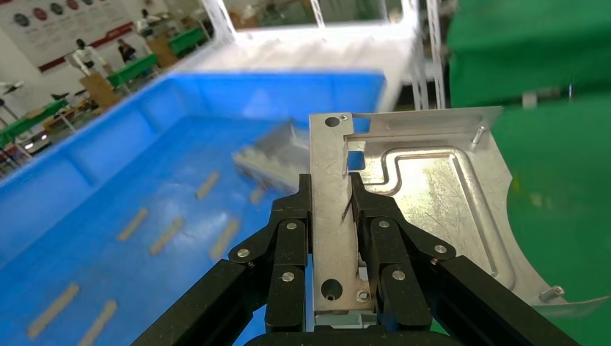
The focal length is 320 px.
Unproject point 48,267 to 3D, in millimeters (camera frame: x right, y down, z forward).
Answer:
(-292, 107, 359)

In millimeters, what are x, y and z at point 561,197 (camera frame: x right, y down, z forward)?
(440, 42, 539)

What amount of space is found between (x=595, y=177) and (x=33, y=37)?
5.181m

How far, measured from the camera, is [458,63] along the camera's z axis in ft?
4.155

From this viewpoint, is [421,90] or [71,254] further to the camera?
[421,90]

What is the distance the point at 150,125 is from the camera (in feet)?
1.734

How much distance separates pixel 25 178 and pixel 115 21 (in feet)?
16.980

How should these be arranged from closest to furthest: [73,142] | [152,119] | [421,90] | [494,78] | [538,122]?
[73,142]
[152,119]
[538,122]
[421,90]
[494,78]

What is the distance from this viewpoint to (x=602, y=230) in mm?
476

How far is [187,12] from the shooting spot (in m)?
4.380

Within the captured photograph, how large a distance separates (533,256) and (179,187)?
1.741 ft

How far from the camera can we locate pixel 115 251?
1.173 ft

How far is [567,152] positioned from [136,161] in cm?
78.3

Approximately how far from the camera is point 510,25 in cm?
121.0

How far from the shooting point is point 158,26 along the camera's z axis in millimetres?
4227

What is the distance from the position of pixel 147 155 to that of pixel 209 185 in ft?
0.522

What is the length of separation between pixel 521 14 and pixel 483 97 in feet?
1.131

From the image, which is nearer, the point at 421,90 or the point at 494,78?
the point at 421,90

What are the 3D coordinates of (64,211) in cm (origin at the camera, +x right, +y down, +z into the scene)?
(-31.9, 5.1, 42.0)

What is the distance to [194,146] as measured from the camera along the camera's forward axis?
504 millimetres

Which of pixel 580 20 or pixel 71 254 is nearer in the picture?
pixel 71 254

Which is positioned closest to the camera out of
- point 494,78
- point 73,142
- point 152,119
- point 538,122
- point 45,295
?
point 45,295

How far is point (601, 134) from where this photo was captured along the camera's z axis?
0.620 metres
